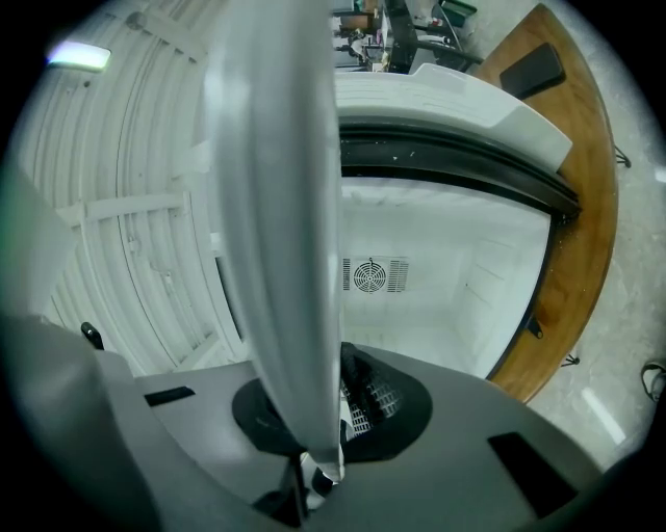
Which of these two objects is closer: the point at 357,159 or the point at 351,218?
the point at 357,159

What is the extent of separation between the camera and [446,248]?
0.335 meters

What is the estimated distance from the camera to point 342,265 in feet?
1.261

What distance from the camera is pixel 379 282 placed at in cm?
38.9

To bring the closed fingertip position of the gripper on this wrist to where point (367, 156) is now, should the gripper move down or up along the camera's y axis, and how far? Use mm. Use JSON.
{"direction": "up", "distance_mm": 140}

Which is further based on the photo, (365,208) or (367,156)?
(365,208)

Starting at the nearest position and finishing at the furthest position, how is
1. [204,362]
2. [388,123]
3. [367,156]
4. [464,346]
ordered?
[388,123], [367,156], [464,346], [204,362]

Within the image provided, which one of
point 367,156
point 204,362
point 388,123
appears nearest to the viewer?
point 388,123

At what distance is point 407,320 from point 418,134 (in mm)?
441

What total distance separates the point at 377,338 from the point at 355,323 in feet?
0.248

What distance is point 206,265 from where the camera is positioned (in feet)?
4.630

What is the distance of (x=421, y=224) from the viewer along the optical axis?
329 millimetres

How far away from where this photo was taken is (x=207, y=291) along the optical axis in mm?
1462

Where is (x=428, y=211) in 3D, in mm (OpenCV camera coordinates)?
(213, -124, 316)

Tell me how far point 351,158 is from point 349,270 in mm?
297

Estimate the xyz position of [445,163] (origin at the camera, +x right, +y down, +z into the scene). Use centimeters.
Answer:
(9.2, -8.5, 10.0)

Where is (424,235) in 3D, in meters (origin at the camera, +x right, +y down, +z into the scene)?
(0.210, -0.071, 0.336)

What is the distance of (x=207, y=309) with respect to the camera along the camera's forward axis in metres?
1.534

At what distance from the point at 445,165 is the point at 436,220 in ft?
0.857

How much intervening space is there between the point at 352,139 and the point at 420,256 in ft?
1.086

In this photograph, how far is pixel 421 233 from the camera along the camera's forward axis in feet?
1.100

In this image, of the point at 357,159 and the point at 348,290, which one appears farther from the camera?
the point at 348,290

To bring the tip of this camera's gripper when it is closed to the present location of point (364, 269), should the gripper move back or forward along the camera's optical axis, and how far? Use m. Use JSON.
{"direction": "forward", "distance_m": 0.277}

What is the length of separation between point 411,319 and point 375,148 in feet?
1.442

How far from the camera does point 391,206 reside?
12.88 inches

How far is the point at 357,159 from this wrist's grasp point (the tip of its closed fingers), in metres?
0.142

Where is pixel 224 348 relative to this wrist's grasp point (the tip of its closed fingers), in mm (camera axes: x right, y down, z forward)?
(-1510, 1090, 1646)
